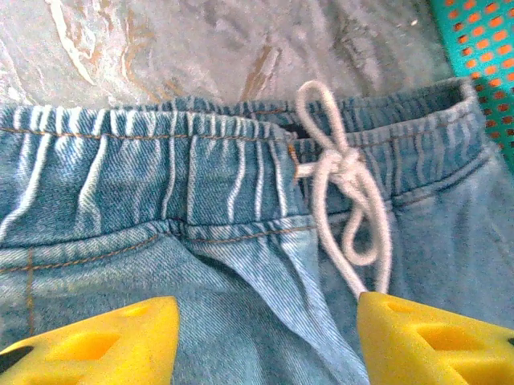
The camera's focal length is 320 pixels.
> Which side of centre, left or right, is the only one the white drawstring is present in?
right
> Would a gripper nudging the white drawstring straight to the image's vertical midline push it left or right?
left
